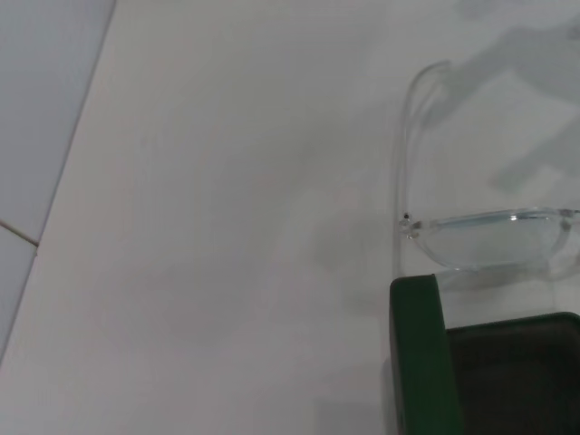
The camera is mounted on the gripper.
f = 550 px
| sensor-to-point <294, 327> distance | 0.295 m. |
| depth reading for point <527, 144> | 0.290 m. |
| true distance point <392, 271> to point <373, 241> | 0.021 m. |
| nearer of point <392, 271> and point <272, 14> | Point <392, 271>. |
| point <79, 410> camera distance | 0.328 m. |
